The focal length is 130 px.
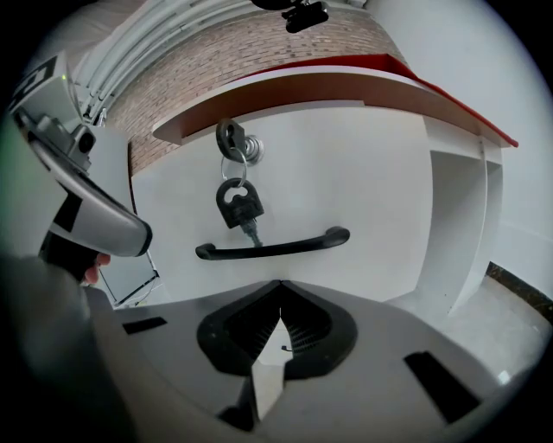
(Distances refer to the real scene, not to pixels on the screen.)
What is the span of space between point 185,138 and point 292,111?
197 mm

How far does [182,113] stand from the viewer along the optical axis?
0.423 feet

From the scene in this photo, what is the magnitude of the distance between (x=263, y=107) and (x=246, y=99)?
32 millimetres

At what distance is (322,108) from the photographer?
159 mm

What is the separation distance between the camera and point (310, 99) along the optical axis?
0.497ft

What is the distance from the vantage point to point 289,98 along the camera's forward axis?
14.8 centimetres

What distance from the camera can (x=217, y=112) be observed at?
15.0 cm

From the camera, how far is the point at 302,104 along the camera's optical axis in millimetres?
161

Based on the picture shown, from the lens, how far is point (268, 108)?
6.58 inches

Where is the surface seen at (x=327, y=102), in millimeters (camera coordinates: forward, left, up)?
(155, -74, 178)

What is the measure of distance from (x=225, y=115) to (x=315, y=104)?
0.464ft

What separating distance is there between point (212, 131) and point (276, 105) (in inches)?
4.56

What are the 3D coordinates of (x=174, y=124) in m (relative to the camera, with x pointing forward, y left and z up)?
(0.142, 0.163, 0.145)

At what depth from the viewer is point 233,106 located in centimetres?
14.9
